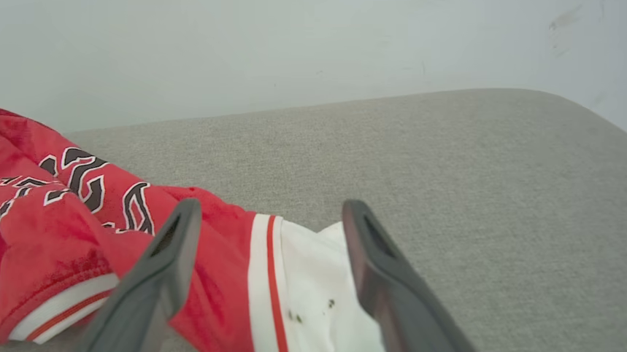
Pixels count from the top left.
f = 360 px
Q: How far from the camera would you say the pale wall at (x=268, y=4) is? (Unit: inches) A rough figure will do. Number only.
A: 20
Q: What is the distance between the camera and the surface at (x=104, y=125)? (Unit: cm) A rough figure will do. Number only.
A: 56
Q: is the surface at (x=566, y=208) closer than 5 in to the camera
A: nope
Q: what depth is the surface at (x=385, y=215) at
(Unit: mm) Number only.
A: 250
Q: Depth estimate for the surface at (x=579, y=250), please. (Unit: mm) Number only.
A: 228
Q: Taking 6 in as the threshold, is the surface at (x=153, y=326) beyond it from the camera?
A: nope
